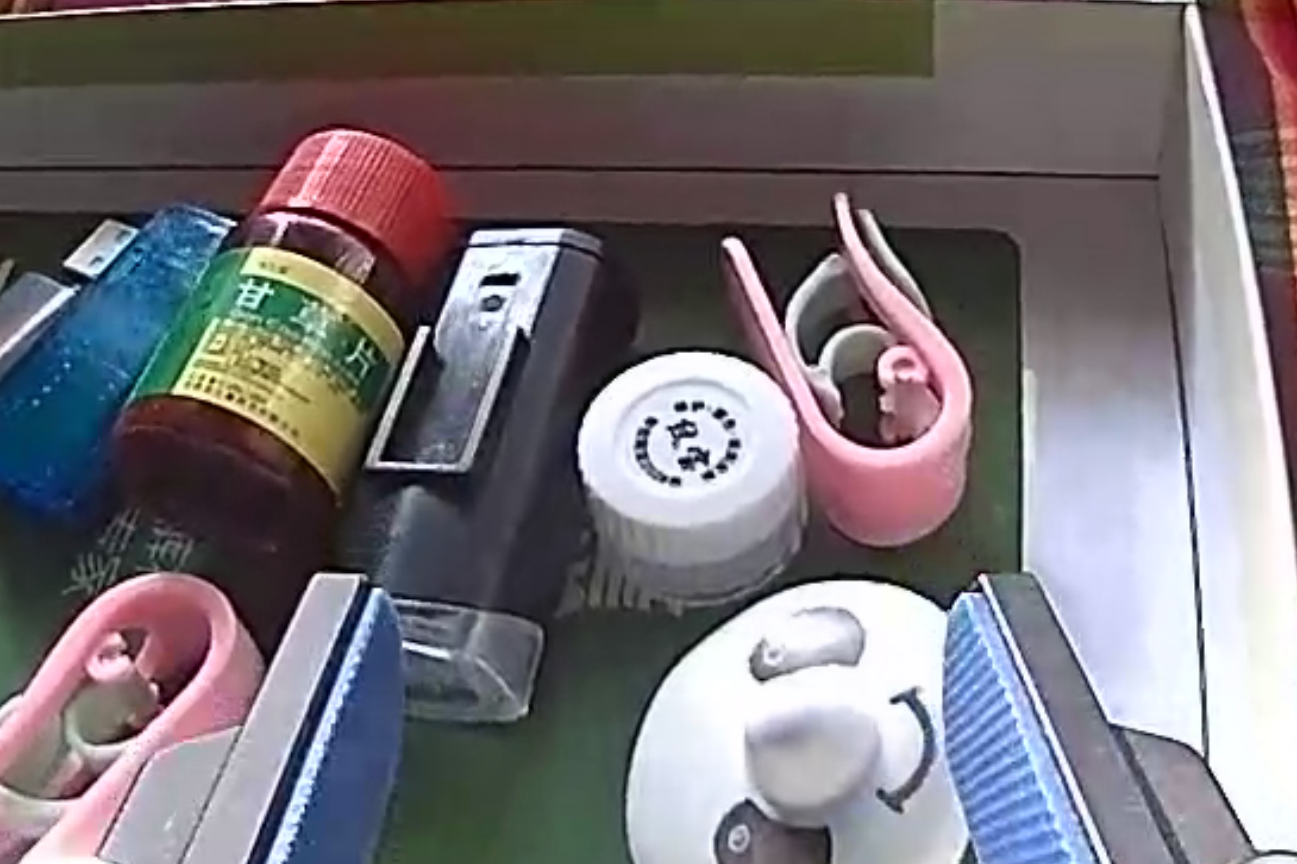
Operator: Which way would a fan aimed from the white cap at (688, 448) at the black lighter at (462, 522) push the air, right or left as seen by the camera?
Robot: left
Operator: Compared with the spot now at the image centre, does the box at (1019, 136) slip out of the picture earlier or later when the camera turns left?
Robot: earlier
Operator: Would pushing the white cap at (688, 448) toward the black lighter at (462, 522) send it rightward in this image?
Robot: no
Operator: Measuring sideways from the box at (1019, 136), which edge of the frame, right or left, could a ruler reach in the shortest distance?
Robot: right
